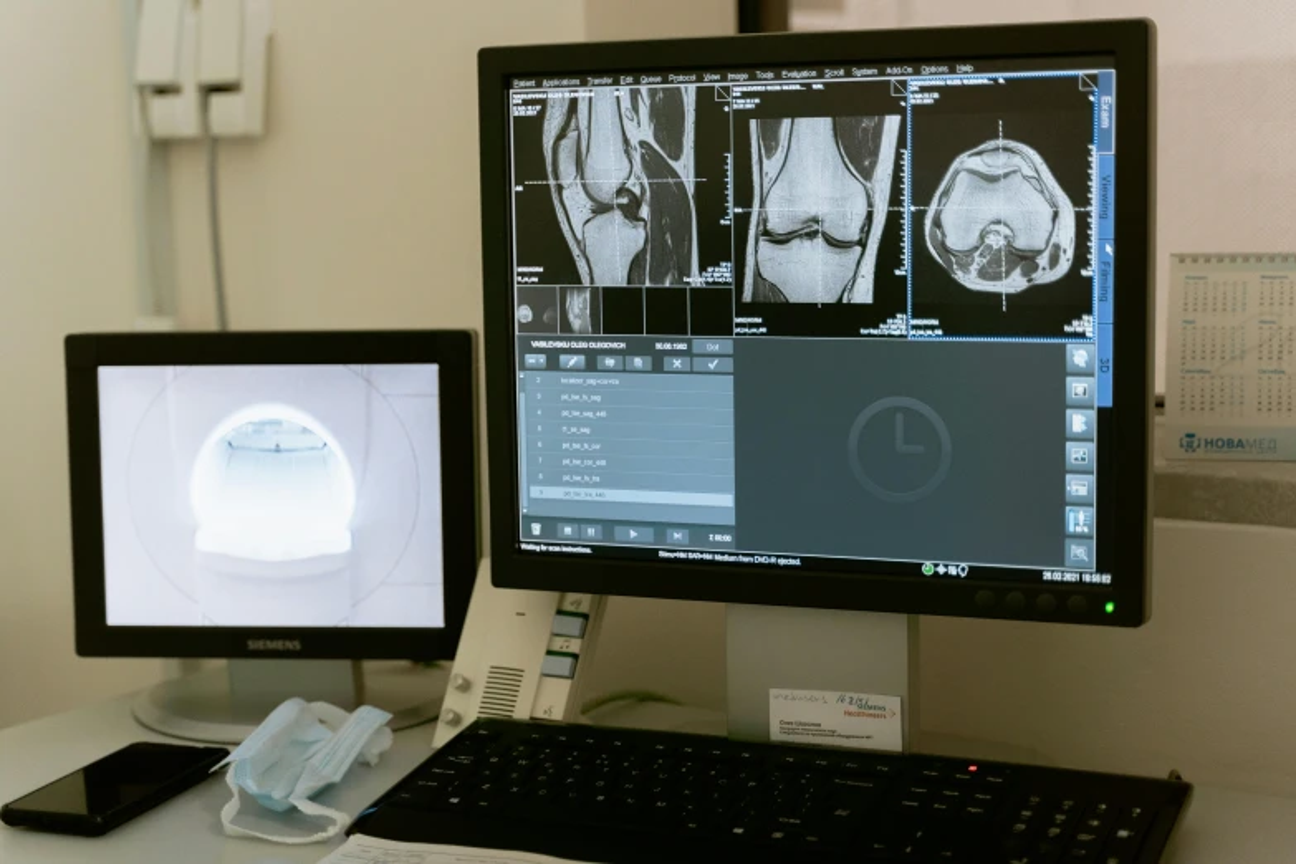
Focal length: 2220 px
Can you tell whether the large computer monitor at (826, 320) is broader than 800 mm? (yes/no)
No.

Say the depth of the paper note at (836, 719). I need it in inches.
Approx. 53.8 in.

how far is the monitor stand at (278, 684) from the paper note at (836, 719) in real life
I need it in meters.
Approx. 0.425 m.

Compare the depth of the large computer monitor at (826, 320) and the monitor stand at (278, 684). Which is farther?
The monitor stand.

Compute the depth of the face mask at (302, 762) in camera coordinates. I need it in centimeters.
Approx. 137.8 cm.

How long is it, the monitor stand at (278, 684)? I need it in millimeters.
Approx. 223 mm.

